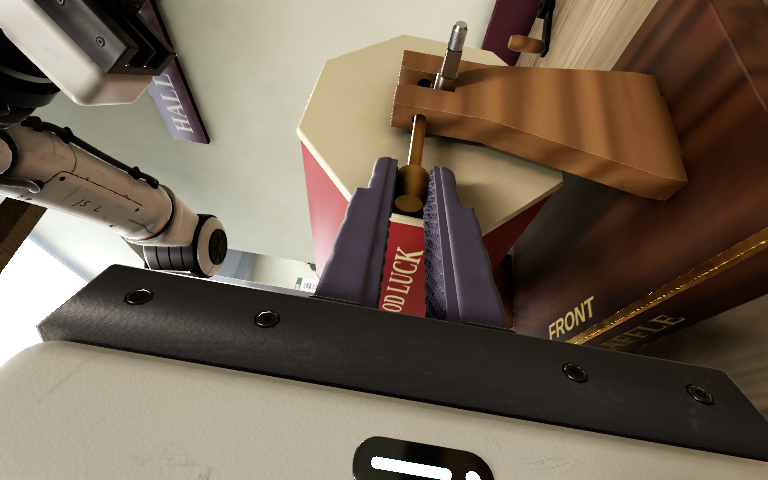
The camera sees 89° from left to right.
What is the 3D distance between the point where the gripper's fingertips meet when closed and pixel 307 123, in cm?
8.2

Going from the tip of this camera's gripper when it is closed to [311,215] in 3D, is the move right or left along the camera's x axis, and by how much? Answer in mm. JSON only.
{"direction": "left", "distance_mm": 73}

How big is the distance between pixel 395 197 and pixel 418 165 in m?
0.025

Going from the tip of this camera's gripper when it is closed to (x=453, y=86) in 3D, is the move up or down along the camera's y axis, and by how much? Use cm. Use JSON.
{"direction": "up", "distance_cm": 6.0}

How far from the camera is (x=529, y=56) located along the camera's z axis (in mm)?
657

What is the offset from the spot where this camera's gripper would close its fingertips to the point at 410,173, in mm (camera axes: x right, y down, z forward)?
(-1, -4, -11)

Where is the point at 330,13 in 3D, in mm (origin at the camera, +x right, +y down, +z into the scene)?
(-99, -420, 727)

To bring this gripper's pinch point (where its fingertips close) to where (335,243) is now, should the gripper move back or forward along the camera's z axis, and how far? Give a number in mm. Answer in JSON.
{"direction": "back", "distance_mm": 85}

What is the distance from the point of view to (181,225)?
18.23 inches

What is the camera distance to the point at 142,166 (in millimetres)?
1227

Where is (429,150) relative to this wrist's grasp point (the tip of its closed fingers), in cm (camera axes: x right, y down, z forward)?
(1.3, -2.5, 3.3)

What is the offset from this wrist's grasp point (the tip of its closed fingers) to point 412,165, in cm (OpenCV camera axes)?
(0.0, -0.8, -0.8)

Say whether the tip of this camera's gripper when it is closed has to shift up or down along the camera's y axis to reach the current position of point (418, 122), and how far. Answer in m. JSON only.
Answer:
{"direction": "up", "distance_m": 0.037}

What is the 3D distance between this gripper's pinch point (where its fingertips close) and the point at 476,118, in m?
0.056

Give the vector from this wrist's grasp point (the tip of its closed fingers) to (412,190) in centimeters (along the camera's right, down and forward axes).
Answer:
(-0.1, 0.5, -1.6)

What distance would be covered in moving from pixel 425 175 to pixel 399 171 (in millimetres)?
13

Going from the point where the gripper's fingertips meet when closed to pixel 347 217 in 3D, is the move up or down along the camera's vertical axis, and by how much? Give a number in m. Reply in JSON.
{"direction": "down", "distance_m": 0.022}

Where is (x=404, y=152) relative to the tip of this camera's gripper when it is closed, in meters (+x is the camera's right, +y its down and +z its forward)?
(-0.002, -0.023, 0.030)

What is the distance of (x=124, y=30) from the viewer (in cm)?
21.6

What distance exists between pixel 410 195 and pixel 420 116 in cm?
6.0
